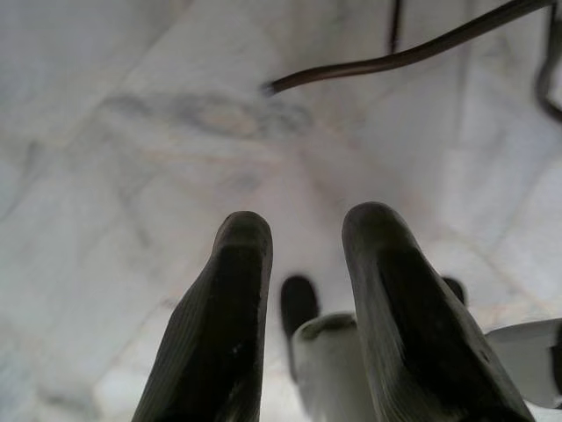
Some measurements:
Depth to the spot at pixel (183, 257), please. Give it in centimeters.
65 centimeters
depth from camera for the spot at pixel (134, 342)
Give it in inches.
25 inches
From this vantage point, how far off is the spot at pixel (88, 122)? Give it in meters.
0.68 meters
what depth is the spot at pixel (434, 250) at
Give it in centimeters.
66 centimeters
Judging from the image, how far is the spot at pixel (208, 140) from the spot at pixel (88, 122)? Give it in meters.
0.24 meters
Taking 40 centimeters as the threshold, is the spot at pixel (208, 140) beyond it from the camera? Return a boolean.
True
